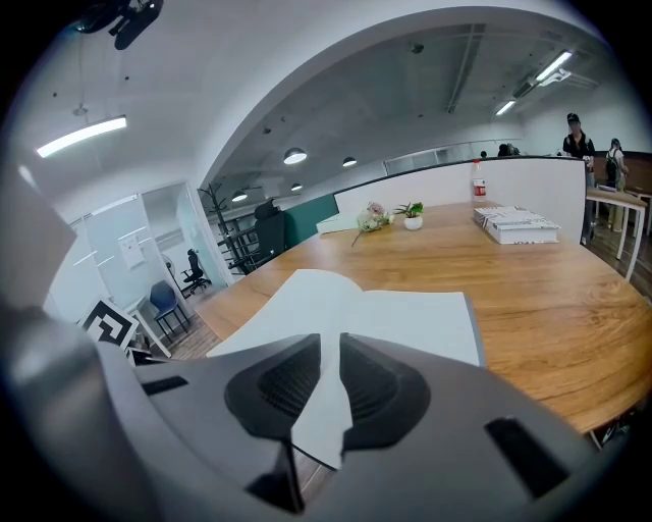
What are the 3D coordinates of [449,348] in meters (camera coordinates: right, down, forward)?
(0.113, 0.084, 0.112)

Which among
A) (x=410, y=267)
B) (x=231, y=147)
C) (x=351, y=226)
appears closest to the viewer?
(x=410, y=267)

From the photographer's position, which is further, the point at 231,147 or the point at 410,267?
the point at 231,147

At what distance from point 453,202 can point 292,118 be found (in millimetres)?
3612

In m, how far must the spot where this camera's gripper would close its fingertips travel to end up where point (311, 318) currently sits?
0.097

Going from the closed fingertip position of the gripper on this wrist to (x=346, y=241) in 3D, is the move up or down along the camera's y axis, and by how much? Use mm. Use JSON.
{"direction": "up", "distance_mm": 122}

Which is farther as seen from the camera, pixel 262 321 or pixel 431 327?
pixel 262 321

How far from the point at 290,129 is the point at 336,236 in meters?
3.835

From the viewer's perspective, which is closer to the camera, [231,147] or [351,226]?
[351,226]

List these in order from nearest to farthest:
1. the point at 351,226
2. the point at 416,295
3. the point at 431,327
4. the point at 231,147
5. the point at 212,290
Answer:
the point at 431,327 → the point at 416,295 → the point at 351,226 → the point at 231,147 → the point at 212,290

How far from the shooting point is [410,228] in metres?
0.475

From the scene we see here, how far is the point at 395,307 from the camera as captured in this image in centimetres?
19.0

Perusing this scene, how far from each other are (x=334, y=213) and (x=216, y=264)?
8.875 feet

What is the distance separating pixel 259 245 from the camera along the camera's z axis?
1573 mm

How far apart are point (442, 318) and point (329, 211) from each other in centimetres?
111.2

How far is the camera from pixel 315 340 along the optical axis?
9.8 cm

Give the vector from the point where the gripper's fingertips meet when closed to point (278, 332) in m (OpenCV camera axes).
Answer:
(-0.059, 0.042, 0.076)

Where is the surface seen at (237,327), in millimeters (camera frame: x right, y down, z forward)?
(-173, 129, 251)

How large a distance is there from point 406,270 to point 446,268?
0.072m

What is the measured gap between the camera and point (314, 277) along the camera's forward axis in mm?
255

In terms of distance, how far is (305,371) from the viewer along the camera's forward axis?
0.084m

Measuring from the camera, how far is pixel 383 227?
1.981ft

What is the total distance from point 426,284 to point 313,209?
3.774 ft

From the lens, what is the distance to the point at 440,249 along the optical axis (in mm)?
300

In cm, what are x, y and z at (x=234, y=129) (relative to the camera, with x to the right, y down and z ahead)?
(-108.1, -147.2, 127.4)

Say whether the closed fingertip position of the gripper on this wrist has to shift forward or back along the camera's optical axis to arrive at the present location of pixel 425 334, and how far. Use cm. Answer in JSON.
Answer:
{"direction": "forward", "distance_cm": 3.1}

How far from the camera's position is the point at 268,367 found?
60mm
